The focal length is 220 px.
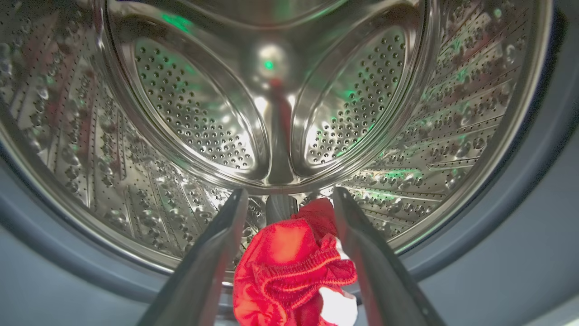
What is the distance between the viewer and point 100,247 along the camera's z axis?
0.15m

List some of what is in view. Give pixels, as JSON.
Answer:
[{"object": "shiny perforated steel drum", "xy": [190, 113]}]

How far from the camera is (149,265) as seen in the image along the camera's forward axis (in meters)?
0.17
